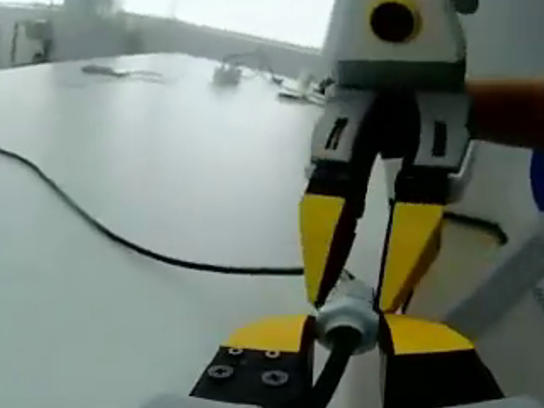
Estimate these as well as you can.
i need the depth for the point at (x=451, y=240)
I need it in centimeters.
That's 227.1 cm.
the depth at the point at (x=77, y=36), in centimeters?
264.2 cm, roughly.
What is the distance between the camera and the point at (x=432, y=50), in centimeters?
16.1 cm.
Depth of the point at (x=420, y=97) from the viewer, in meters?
Maybe 0.179 m.
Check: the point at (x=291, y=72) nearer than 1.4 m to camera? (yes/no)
No
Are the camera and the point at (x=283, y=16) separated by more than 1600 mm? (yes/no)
Yes
